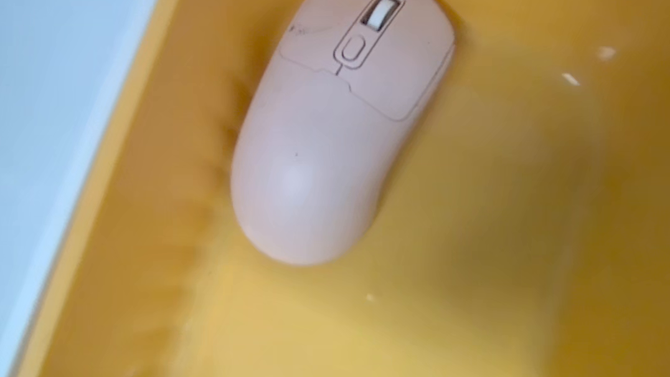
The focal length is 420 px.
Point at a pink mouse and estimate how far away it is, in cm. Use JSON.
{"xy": [362, 55], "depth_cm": 14.3}
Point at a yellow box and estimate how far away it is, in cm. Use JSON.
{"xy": [520, 323], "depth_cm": 16.5}
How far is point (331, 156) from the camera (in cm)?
13.8
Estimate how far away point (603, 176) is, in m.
0.16
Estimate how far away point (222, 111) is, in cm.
15.0
